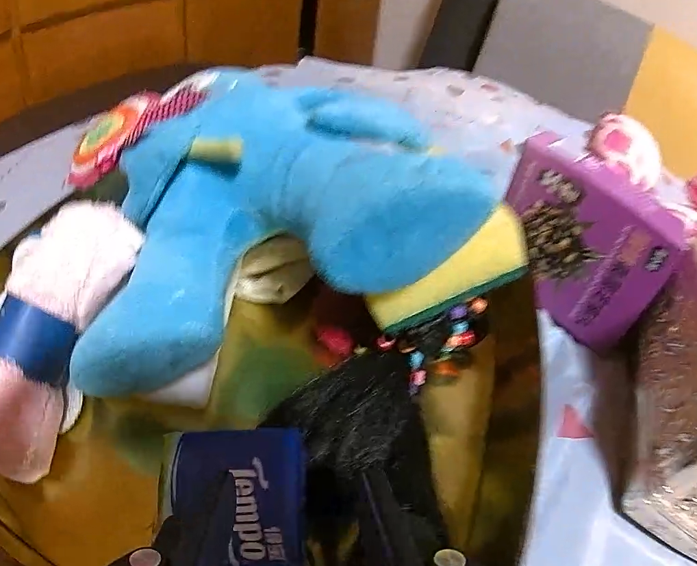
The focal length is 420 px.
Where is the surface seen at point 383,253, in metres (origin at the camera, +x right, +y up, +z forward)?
(0.011, 0.010, 0.136)

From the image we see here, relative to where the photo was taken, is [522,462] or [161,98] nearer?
[522,462]

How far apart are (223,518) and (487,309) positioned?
0.195 metres

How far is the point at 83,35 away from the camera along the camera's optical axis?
627 millimetres

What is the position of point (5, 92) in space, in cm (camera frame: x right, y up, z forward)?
(-62.1, 41.6, 55.0)

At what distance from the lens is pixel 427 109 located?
0.547 metres

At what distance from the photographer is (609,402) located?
0.221 m

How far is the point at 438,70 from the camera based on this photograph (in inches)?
33.50

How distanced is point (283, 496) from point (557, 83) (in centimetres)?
102.5

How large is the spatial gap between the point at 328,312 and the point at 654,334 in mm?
204

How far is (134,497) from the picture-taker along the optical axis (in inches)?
5.56

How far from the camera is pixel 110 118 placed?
0.182 m

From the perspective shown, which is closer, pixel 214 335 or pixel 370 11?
pixel 214 335

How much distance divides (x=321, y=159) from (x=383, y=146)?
2.2 centimetres

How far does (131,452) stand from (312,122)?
0.526 feet

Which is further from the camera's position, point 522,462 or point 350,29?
point 350,29

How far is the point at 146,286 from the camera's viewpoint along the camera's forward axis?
5.70 inches

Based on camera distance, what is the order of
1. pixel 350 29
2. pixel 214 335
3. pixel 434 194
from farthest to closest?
pixel 350 29
pixel 214 335
pixel 434 194

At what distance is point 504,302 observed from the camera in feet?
0.772

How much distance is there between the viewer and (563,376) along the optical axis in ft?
0.763

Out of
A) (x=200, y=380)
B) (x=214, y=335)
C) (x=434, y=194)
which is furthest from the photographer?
(x=200, y=380)

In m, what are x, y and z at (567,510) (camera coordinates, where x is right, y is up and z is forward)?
(0.113, -0.104, 0.165)

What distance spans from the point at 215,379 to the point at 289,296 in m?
0.059
